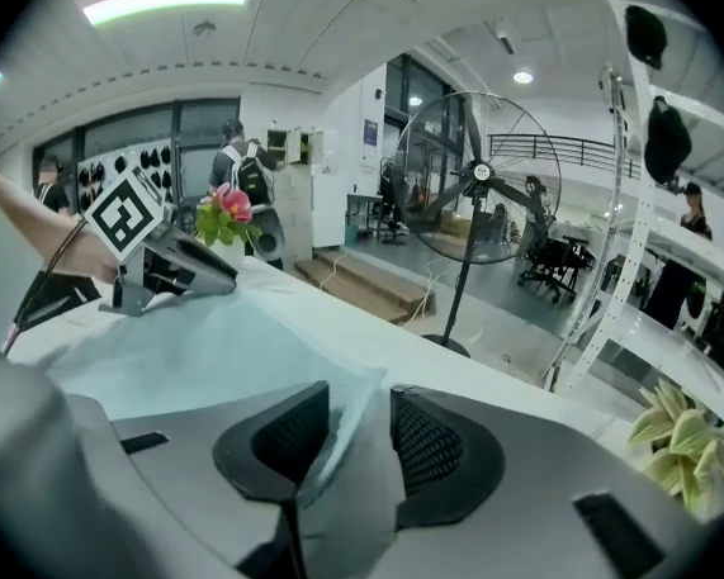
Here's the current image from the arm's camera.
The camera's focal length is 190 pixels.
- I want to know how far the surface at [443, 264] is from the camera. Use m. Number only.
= 2.174
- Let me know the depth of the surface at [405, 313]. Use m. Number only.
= 1.493
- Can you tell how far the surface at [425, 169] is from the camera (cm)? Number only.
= 78.6
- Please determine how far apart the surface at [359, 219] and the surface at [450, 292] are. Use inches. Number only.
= 93.6
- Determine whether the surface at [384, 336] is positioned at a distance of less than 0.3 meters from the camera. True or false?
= True
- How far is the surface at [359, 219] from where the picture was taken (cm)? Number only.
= 337.4
